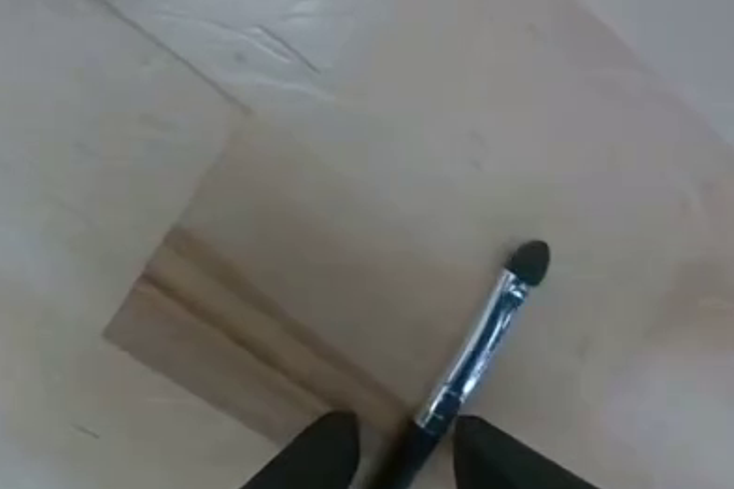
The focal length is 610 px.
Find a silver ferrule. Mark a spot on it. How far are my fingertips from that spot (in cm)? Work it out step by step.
Where the fingertips would meet: at (398, 435), depth ~ 10.9 cm
Silver ferrule: at (464, 374), depth ~ 10.0 cm
Forward = object depth - fingertip depth = 10.0 - 10.9 = -0.9 cm
Right of the fingertips ~ 1.0 cm
Down from the fingertips ~ -1.2 cm
Straight-line distance = sqrt(forward**2 + right**2 + down**2) = sqrt((-0.9)**2 + 1.0**2 + (-1.2)**2) = 1.8 cm
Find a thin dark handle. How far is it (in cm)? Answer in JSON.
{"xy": [415, 447], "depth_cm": 10.2}
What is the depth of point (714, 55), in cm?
9.0
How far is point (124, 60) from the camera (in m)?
0.08
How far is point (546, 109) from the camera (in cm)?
8.9
